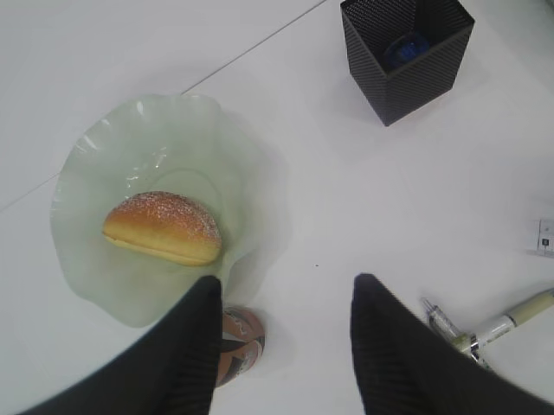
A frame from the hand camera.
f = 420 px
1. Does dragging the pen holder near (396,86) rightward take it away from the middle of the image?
Yes
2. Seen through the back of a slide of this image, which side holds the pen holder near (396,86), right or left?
Left
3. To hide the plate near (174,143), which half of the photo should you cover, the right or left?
Left
